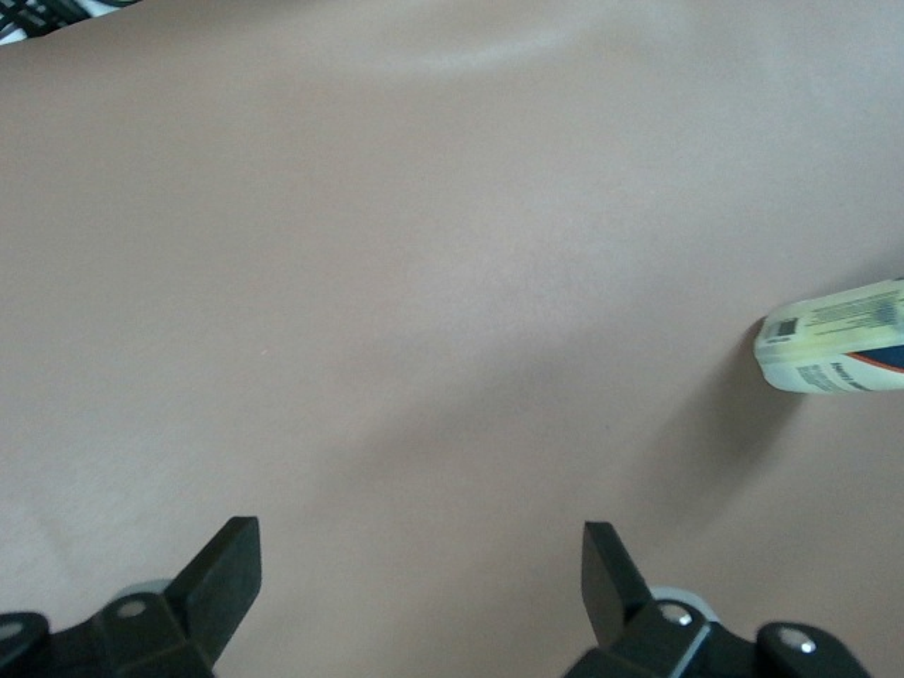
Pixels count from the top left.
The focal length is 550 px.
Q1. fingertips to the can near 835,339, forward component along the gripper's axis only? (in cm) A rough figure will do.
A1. 22

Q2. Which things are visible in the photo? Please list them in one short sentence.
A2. The photo shows a pale beige surface, part of a labelled cylindrical container, two black gripper fingers and some dark cables.

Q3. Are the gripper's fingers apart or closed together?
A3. Apart

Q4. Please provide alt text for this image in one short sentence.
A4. A robot gripper above a plain beige surface, with a pale printed container at the right edge.

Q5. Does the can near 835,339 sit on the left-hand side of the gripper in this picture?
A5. nope

